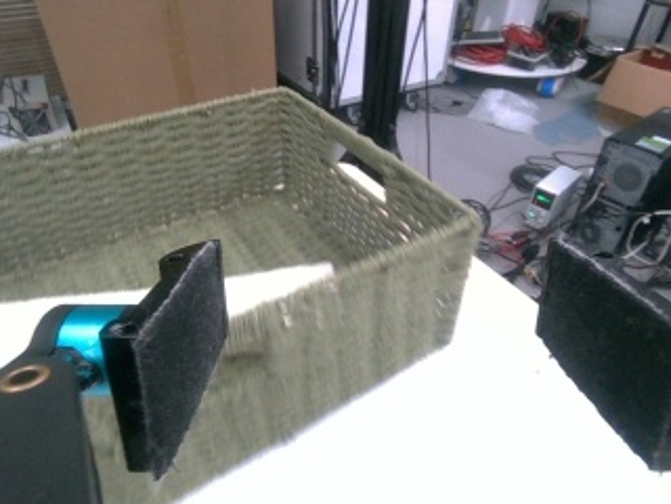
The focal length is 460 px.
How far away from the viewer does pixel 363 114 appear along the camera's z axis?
137.6 cm

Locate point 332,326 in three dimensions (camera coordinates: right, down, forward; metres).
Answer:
(-0.002, 0.042, 0.260)

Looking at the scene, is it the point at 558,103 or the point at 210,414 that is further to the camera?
the point at 558,103

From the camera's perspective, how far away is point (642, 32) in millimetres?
2575

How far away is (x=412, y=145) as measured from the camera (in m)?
2.07

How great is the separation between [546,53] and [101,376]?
2918 millimetres

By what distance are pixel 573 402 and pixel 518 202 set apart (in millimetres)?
1534

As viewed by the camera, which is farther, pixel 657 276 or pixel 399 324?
pixel 657 276

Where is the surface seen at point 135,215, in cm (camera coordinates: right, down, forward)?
(-18.9, -3.5, 42.9)

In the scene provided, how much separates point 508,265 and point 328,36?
0.85 metres

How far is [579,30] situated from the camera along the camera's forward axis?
8.723 feet

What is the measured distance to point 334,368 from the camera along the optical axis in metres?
0.28

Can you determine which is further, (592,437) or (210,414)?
(592,437)

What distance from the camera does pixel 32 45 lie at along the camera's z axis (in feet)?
6.59

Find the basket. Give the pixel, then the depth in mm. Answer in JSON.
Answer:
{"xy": [208, 211], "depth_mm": 472}

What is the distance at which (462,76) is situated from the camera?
8.838 ft

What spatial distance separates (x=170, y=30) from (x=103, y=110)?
0.35m

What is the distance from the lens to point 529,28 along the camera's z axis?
8.480 feet
